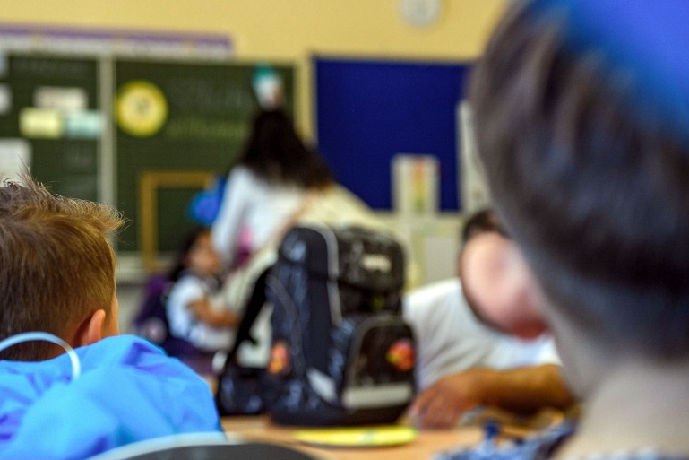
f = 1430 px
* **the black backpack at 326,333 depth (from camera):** 273cm.
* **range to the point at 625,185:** 127cm.
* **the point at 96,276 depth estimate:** 183cm.
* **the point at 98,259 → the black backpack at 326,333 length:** 95cm.
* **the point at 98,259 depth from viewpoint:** 184cm.
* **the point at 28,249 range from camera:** 177cm.
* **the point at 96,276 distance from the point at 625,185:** 79cm.
